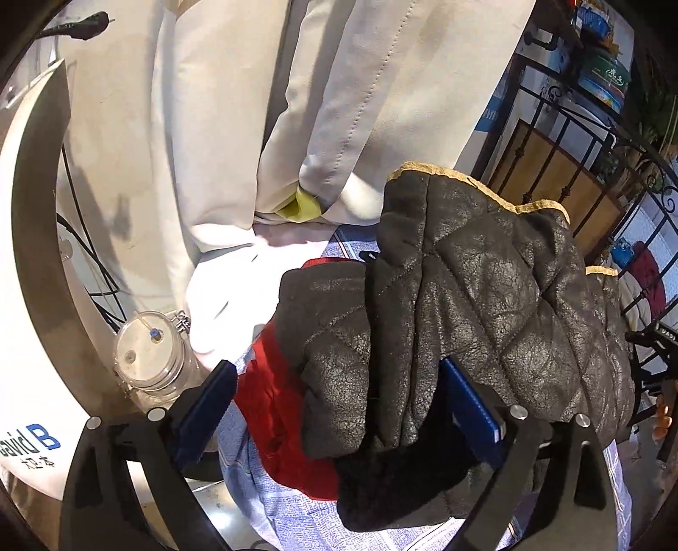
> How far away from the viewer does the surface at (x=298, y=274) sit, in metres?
0.169 metres
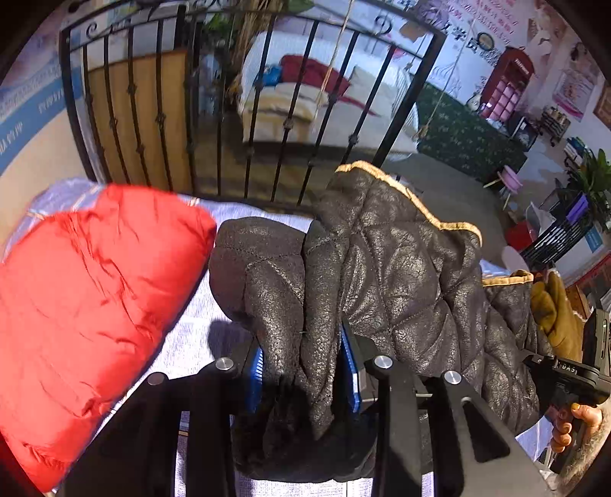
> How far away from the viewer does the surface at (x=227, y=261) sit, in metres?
0.127 metres
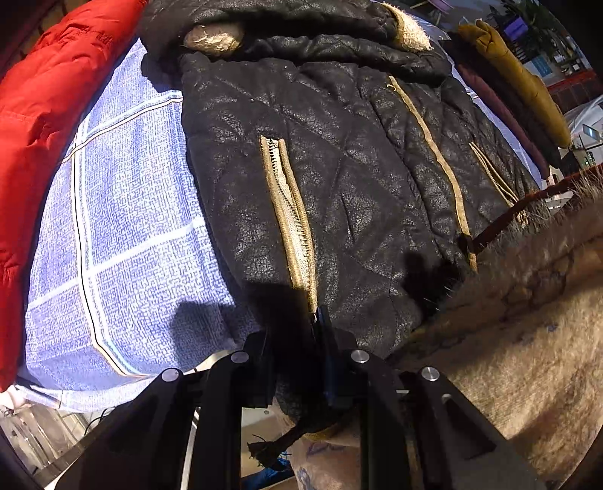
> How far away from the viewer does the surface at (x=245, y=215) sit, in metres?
0.134 metres
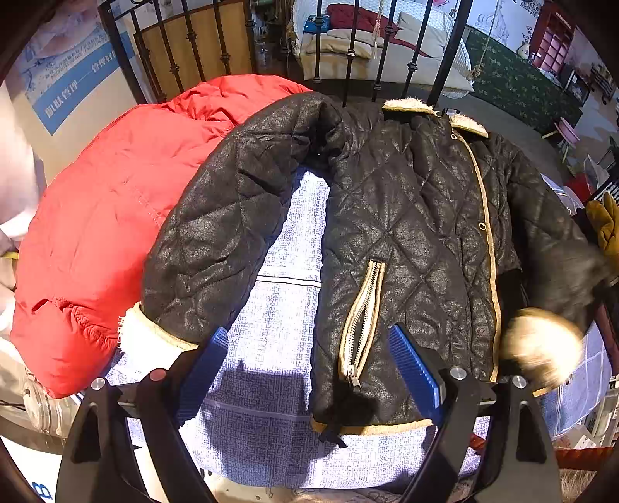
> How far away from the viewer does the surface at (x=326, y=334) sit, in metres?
0.226 metres
